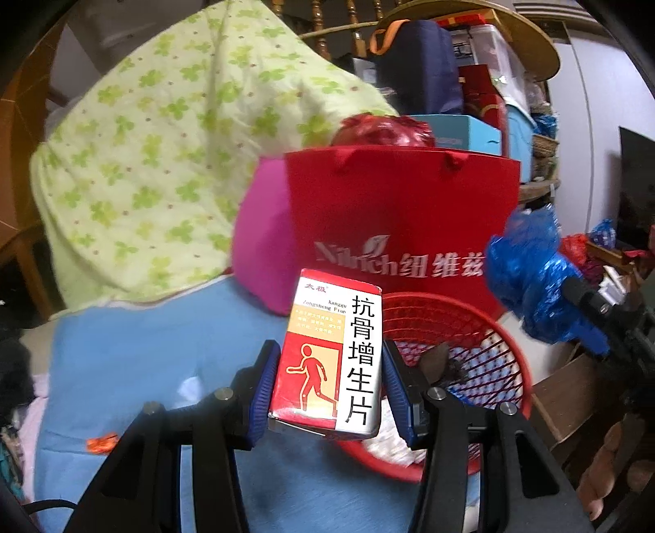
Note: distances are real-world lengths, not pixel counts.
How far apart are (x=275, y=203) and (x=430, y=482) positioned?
1.746 ft

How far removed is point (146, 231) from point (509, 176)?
41.87 inches

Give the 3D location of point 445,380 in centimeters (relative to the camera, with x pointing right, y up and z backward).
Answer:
(14.0, -11.7, -25.8)

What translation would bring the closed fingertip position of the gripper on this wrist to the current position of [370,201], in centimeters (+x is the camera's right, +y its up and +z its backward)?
(5.3, 13.2, -16.4)

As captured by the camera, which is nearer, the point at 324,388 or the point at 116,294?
the point at 324,388

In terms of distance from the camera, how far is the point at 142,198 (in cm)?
75.0

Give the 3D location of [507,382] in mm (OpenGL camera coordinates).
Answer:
(205, -115, -216)

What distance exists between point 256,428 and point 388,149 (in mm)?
285

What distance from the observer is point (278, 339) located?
47.0cm

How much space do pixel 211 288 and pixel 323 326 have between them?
0.691 m

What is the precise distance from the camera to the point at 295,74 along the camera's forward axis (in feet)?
1.844

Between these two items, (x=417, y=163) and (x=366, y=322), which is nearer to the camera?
(x=366, y=322)

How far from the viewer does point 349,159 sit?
0.271 m

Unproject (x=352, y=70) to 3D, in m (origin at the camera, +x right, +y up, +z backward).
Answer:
(0.144, 1.191, -1.047)

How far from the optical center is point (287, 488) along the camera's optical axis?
0.221 metres

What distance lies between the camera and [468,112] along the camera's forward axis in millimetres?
572

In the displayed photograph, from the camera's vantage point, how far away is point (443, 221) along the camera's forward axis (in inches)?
11.09

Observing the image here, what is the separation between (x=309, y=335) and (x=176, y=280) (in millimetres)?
825

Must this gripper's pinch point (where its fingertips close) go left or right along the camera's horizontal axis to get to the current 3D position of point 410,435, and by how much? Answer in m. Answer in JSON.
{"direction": "right", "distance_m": 0.026}

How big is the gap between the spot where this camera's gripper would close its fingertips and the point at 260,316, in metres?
0.447

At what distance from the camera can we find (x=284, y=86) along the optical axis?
1.833 feet

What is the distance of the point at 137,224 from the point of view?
750mm

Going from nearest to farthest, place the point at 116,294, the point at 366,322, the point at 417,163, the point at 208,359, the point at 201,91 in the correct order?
the point at 366,322 < the point at 417,163 < the point at 208,359 < the point at 116,294 < the point at 201,91

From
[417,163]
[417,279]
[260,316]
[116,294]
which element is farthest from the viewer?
[116,294]

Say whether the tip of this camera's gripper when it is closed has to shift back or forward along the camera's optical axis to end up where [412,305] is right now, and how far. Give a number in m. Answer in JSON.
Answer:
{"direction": "forward", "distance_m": 0.193}

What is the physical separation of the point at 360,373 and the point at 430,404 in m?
0.039

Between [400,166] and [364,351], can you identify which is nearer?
[364,351]
